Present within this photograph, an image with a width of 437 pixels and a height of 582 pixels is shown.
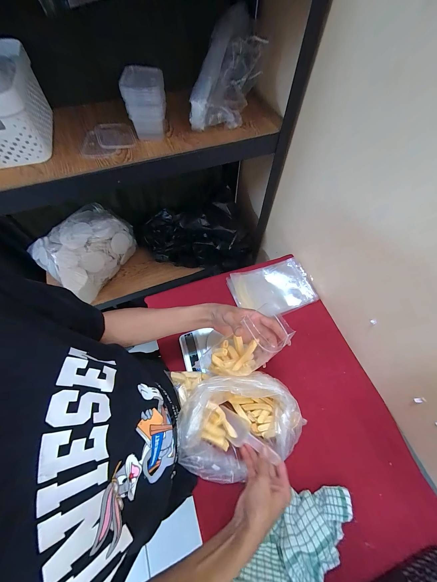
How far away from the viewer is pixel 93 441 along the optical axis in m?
0.243

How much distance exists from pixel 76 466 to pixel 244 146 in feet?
2.163

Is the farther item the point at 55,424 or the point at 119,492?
the point at 119,492

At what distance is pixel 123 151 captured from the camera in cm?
48.8

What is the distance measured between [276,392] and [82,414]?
347 mm

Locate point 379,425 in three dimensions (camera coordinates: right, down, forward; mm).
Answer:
(401, 334, 531)

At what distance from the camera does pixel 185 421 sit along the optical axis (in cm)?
40.9

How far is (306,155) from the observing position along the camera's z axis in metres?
0.583

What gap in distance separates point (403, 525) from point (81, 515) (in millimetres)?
606

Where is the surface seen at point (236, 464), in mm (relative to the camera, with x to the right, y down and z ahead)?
(39, 368, 452)

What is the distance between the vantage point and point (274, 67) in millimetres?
531

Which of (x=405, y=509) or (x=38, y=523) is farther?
(x=405, y=509)

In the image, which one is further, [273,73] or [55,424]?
[273,73]

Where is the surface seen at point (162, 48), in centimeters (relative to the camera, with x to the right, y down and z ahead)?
(-11.2, -48.7, 42.9)

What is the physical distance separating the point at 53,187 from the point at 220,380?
1.747ft

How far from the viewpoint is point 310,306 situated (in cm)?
63.7

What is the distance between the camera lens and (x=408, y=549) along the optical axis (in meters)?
0.410

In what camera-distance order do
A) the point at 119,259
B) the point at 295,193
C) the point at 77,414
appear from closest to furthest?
the point at 77,414
the point at 295,193
the point at 119,259

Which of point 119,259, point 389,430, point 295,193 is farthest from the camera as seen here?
point 119,259

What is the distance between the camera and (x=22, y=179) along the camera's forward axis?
1.453ft

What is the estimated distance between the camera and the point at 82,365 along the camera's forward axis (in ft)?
0.876

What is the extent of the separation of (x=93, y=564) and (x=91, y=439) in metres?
0.097

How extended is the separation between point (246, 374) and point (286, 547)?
0.291 metres
